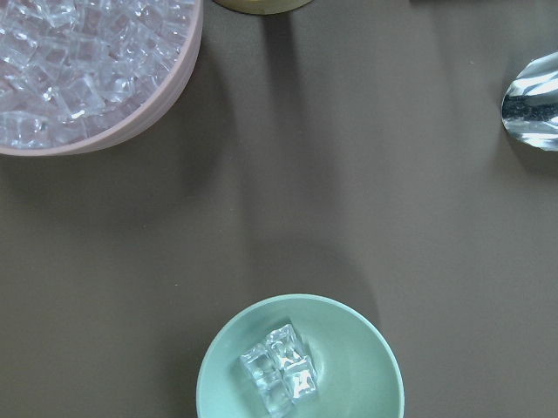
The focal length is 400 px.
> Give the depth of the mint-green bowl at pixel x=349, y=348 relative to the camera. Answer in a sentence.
The depth is 308mm.
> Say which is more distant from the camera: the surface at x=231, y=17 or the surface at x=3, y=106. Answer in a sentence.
The surface at x=231, y=17, it's more distant.
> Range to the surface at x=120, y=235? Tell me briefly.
Close to 329mm.
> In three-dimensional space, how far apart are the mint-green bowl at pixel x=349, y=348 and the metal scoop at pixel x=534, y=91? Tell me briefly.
Looks like 243mm.
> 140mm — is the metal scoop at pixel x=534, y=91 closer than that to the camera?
no
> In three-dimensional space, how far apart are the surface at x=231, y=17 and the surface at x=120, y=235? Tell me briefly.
Best guess: 201mm.
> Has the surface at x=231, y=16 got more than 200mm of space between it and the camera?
yes
